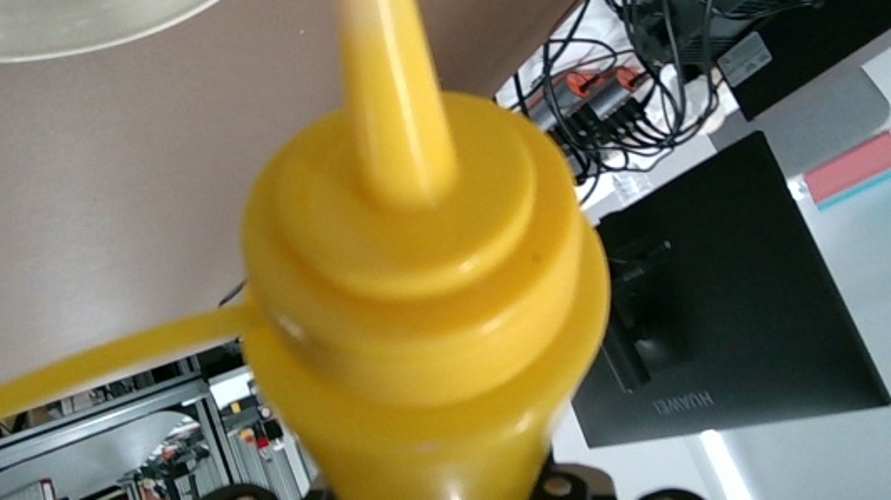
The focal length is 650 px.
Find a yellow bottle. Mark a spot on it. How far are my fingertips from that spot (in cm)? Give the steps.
Where the fingertips would meet: pixel (478, 437), depth: about 16.4 cm
Yellow bottle: pixel (425, 261), depth: about 6.4 cm
Ahead = object depth - fingertip depth = 6.4 - 16.4 = -10.0 cm
Right of the fingertips: about 0.1 cm
Down from the fingertips: about -5.4 cm
Straight-line distance = sqrt(ahead^2 + right^2 + down^2) = sqrt((-10.0)^2 + 0.1^2 + (-5.4)^2) = 11.4 cm
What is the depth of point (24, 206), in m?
0.423
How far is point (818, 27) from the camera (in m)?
0.523
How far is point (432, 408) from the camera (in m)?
0.067
